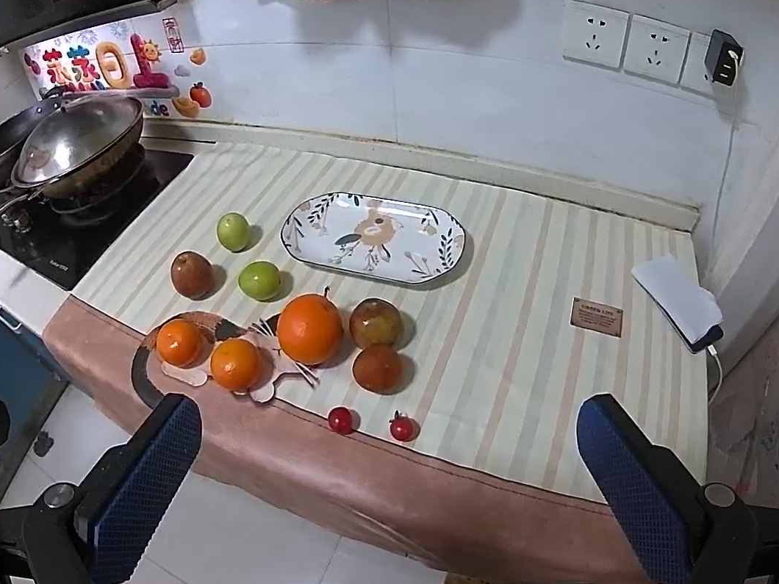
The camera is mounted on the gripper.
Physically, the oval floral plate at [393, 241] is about 27.9 centimeters in length.
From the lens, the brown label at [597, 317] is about 57.9 centimeters away.
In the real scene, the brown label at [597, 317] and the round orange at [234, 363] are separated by 47.8 centimeters, point to point.
